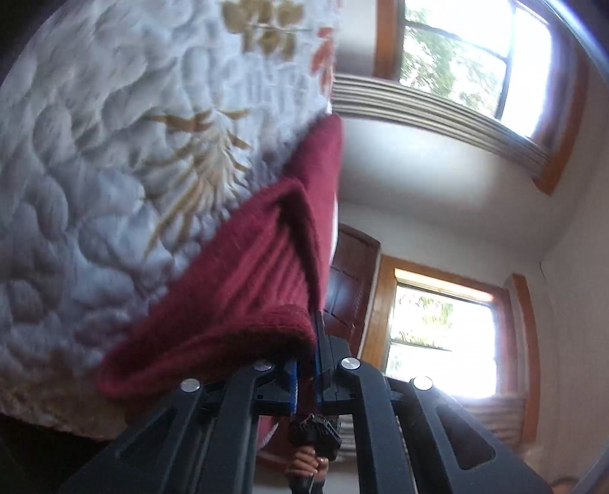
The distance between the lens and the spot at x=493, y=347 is 4.8 ft.
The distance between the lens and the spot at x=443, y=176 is 5.7 ft.
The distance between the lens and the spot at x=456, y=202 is 6.1 ft.
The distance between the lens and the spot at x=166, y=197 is 0.3 ft.
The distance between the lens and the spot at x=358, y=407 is 0.2 ft.
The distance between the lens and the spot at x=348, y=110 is 5.0 ft.
